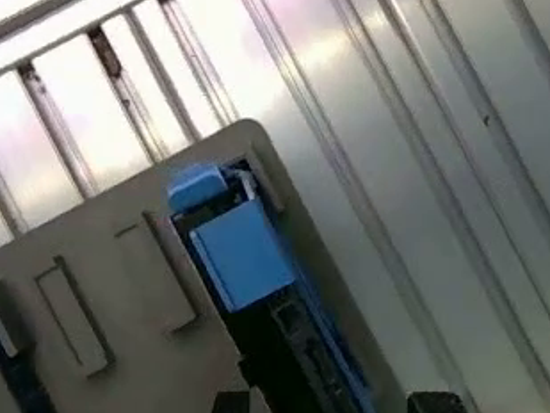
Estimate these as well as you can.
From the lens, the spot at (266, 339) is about 20.7 cm away.
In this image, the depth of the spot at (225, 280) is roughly 20.2 cm.
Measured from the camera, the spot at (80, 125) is 35.9 cm away.
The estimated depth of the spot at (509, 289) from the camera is 36.4 cm.
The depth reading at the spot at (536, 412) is 36.7 cm.
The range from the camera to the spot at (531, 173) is 36.2 cm.
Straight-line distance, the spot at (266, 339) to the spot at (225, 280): 2.1 cm.
